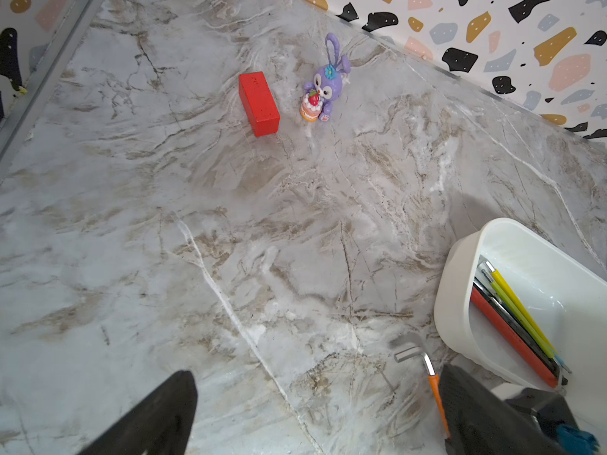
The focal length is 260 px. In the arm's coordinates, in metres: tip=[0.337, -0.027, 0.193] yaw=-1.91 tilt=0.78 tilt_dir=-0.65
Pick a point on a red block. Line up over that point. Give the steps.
Red block: pixel (258, 103)
Spot straight below the gripper: (268, 337)
Gap right in the picture ≈ -0.024 m
Gap up in the picture ≈ 0.233 m
Picture right, in the arm's axes = (cos(yaw), sin(yaw)) = (cos(-1.91), sin(-1.91)) = (-0.333, -0.943)
Picture up, in the arm's axes = (-sin(yaw), cos(yaw)) = (0.943, -0.333)
Move = gap right × picture right + gap up × picture up = -0.024 × (-0.333, -0.943) + 0.233 × (0.943, -0.333) = (0.228, -0.055) m
New position = tip + move = (0.337, -0.027) + (0.228, -0.055) = (0.565, -0.082) m
Length of the move = √(0.228² + (-0.055)²) = 0.235 m
Lined up before the move (within 0.02 m)? 0.235 ≥ 0.02, so no
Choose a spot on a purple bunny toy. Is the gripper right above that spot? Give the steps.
Purple bunny toy: pixel (325, 82)
Spot straight below the gripper: (268, 337)
Gap right in the picture ≈ 0.046 m
Gap up in the picture ≈ 0.259 m
Picture right, in the arm's axes = (cos(yaw), sin(yaw)) = (cos(-1.91), sin(-1.91)) = (-0.333, -0.943)
Picture up, in the arm's axes = (-sin(yaw), cos(yaw)) = (0.943, -0.333)
Move = gap right × picture right + gap up × picture up = 0.046 × (-0.333, -0.943) + 0.259 × (0.943, -0.333) = (0.229, -0.130) m
New position = tip + move = (0.337, -0.027) + (0.229, -0.130) = (0.566, -0.157) m
Length of the move = √(0.229² + (-0.130)²) = 0.263 m
Lined up (within 0.02 m)? 0.263 ≥ 0.02, so no
